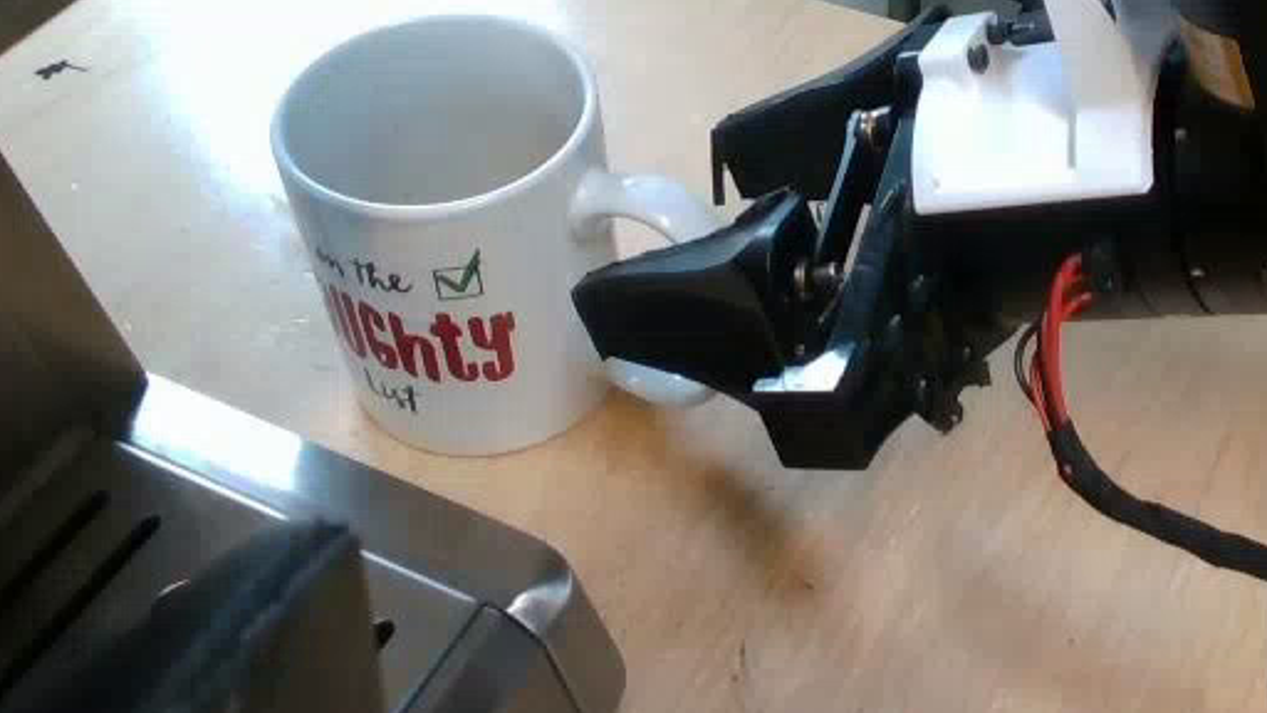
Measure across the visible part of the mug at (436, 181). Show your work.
Real size ≈ 11.6 cm
Edge pixels: (337, 48), (597, 398)
Size in pixels = √((597 - 337)² + (398 - 48)²) = 436 px
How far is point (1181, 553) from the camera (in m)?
0.391
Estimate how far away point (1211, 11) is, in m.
0.254
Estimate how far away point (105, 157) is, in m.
0.506
